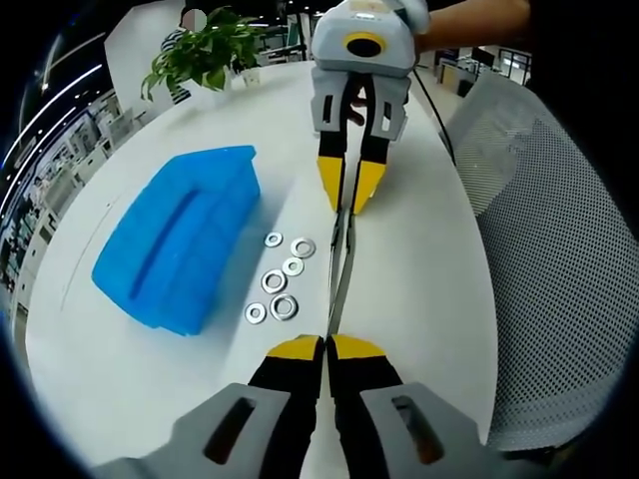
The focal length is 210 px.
Between point (450,137) and point (159,324), which is nearer the lens?
Answer: point (159,324)
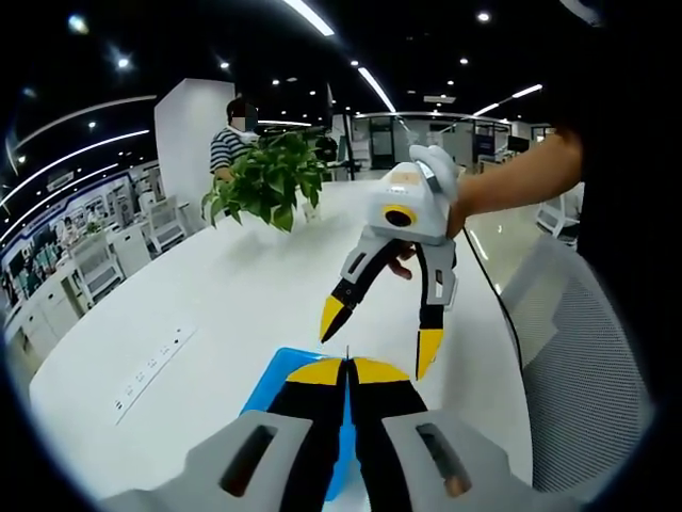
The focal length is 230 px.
Between point (372,98) and point (187,384), which is nearer the lens?
Answer: point (187,384)
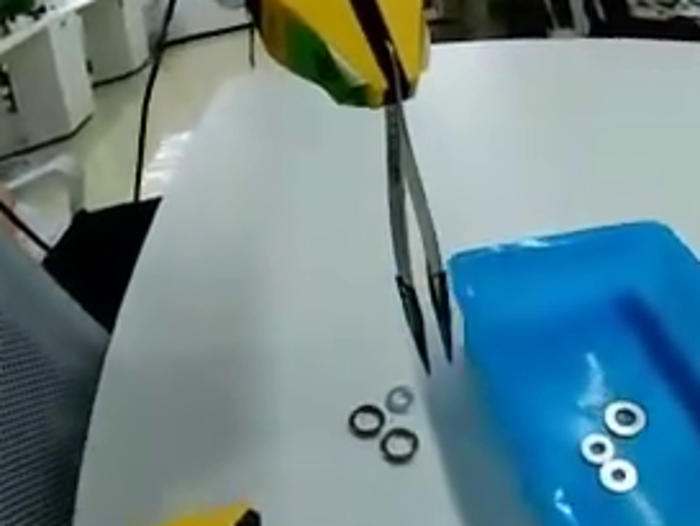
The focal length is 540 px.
Between point (273,278) and point (198,73), which is nearer the lens?
Answer: point (273,278)
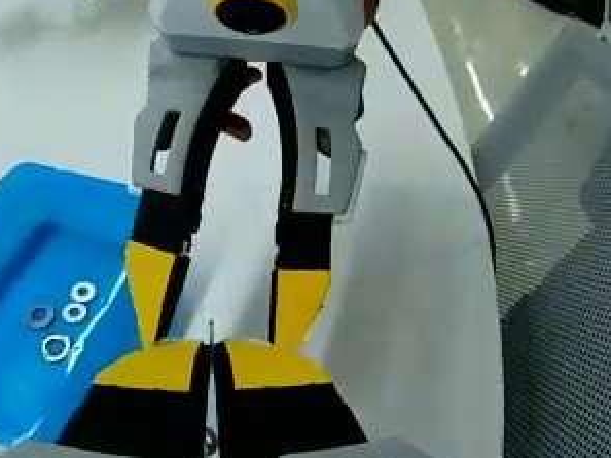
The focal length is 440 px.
Between point (177,58) and point (315,389), which is nearer the lens?
Answer: point (315,389)
